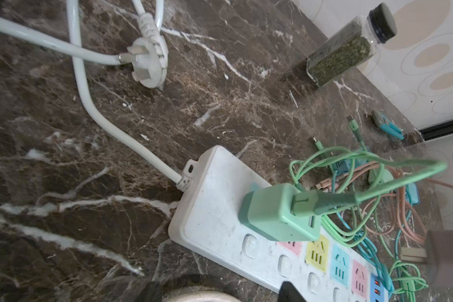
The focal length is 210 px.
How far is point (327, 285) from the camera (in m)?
0.207
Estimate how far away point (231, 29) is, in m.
0.253
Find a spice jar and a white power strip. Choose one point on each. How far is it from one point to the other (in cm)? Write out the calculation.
Spice jar: at (350, 46), depth ~ 27.9 cm
White power strip: at (340, 291), depth ~ 21.6 cm
Offset across the image ~ 28.3 cm
Depth offset = 27.9 - 21.6 = 6.3 cm
Total distance = sqrt(offset across the image**2 + depth offset**2) = sqrt(28.3**2 + 6.3**2) = 29.0 cm
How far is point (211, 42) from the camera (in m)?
0.230
